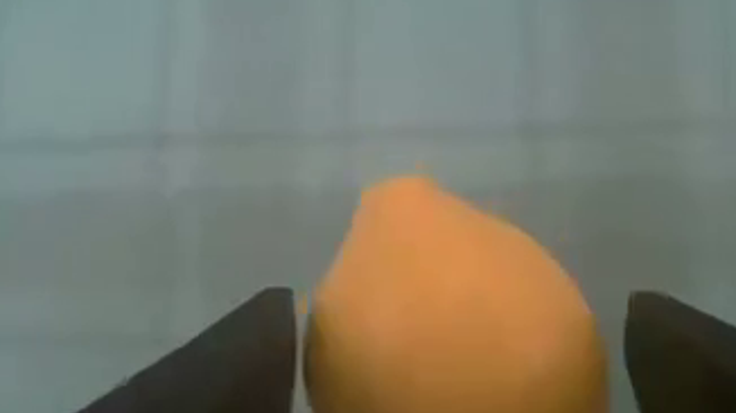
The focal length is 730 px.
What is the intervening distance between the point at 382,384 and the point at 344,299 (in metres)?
0.016

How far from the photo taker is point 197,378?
7.8cm

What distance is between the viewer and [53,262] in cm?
15.4

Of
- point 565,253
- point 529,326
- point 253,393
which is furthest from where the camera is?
point 565,253

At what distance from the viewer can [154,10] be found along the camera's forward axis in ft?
0.500

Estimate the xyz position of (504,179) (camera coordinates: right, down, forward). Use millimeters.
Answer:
(28, -5, 148)

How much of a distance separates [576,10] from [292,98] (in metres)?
0.060

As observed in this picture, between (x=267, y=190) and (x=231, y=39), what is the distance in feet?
0.106

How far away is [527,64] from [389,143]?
0.032m

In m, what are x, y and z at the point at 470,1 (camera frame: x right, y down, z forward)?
(0.021, -0.042, 0.148)

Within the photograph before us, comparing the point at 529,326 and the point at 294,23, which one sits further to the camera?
the point at 294,23

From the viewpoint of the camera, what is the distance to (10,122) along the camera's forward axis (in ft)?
0.511

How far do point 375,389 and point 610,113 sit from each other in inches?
2.93

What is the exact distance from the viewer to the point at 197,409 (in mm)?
75

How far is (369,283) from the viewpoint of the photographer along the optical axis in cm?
12.0

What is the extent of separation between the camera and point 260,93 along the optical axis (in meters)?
0.152

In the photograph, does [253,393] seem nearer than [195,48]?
Yes

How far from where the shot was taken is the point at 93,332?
151mm

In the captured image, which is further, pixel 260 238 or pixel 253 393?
pixel 260 238

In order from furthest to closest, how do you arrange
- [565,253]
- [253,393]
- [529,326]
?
[565,253], [529,326], [253,393]

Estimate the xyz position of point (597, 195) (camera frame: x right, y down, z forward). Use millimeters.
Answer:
(46, -2, 147)

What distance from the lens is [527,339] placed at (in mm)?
113
